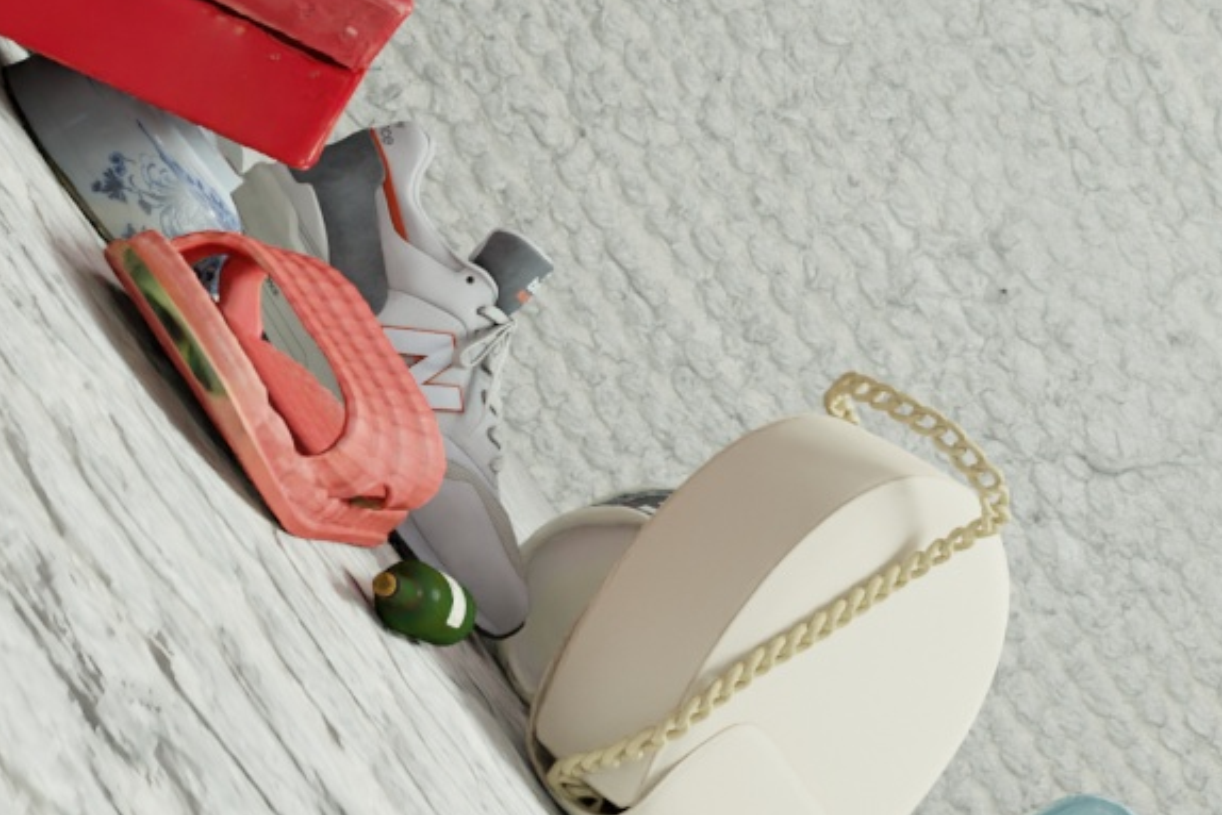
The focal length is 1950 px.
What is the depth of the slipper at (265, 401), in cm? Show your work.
Opposite edges: (160, 233), (371, 548)
Physical size across the view ≈ 12.8 cm
Apparent size = √((371 − 160)² + (548 − 233)²) = 379 px
Depth = focal length × physical size / apparent size = 1950 × 12.8 / 379 = 65.9 cm
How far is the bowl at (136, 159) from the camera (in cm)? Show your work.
Opposite edges: (2, 72), (240, 181)
Physical size across the view ≈ 9.3 cm
Apparent size = √((240 − 2)² + (181 − 72)²) = 262 px
Depth = focal length × physical size / apparent size = 1950 × 9.3 / 262 = 69.2 cm
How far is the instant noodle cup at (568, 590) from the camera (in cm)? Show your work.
Opposite edges: (665, 488), (524, 703)
Physical size across the view ≈ 12.1 cm
Apparent size = √((665 − 524)² + (703 − 488)²) = 257 px
Depth = focal length × physical size / apparent size = 1950 × 12.1 / 257 = 91.8 cm
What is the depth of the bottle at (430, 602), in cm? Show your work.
Opposite edges: (372, 606), (474, 606)
Physical size across the view ≈ 3.5 cm
Apparent size = 474 − 372 = 102 px
Depth = focal length × physical size / apparent size = 1950 × 3.5 / 102 = 66.9 cm
